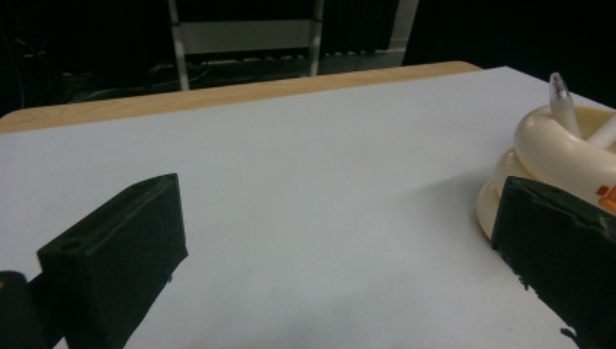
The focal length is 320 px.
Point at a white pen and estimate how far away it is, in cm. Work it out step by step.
Pixel: (561, 101)
Edges: (554, 73), (566, 128)
Size in the image = √((566 - 554)² + (128 - 73)²) = 56 px
Real size ≈ 3.6 cm
Depth = focal length × real size / size in the image = 320 × 3.6 / 56 = 20.6 cm
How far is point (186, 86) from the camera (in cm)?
162.6
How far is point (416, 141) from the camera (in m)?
0.361
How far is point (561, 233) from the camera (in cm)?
6.2
